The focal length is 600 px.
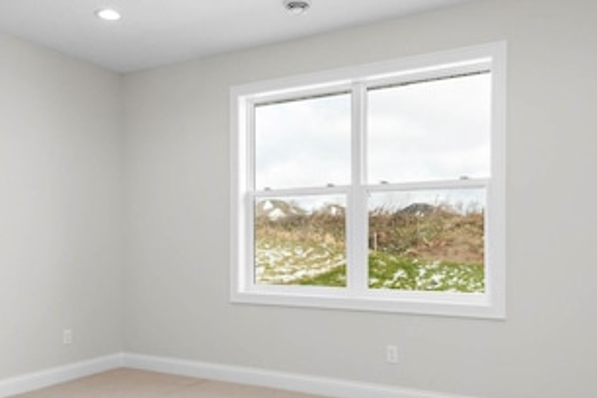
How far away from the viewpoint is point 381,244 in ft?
14.3

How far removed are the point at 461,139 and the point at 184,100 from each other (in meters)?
2.37

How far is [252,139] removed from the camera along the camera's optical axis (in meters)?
4.99

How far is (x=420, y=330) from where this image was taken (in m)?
4.02

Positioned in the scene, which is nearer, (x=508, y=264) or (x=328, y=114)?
(x=508, y=264)

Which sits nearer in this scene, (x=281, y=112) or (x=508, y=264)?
(x=508, y=264)

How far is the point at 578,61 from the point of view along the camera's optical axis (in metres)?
3.67

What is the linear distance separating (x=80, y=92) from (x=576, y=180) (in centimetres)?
389

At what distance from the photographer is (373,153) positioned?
443 cm

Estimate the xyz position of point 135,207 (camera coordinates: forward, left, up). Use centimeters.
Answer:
(536, 147, -9)

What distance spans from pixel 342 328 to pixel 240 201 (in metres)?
1.33

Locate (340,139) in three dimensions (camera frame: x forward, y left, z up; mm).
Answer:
(4584, -312, 440)

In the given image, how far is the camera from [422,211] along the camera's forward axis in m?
4.21

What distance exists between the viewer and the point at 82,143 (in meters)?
5.10

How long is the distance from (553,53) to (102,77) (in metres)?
3.65

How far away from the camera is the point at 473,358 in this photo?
12.5 feet

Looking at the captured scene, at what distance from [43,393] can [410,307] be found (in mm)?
2792

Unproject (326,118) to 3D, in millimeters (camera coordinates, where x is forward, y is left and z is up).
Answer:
(4668, -212, 612)

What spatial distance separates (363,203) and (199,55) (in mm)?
1893

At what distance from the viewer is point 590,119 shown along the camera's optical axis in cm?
361
